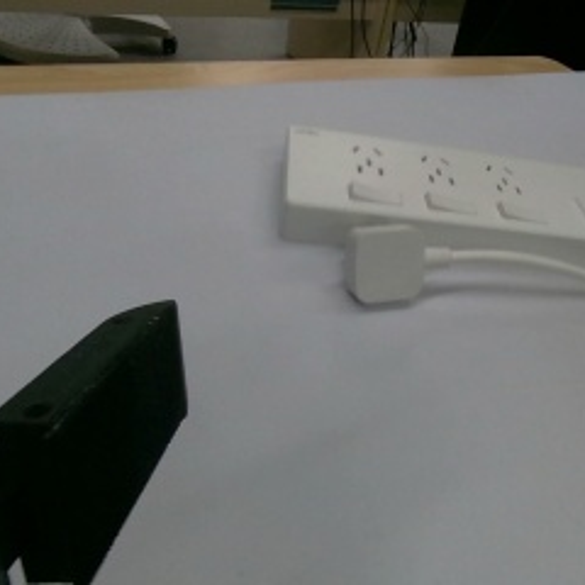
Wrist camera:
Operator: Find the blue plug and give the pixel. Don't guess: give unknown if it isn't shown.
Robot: unknown
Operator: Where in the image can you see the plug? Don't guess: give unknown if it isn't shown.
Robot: [386, 262]
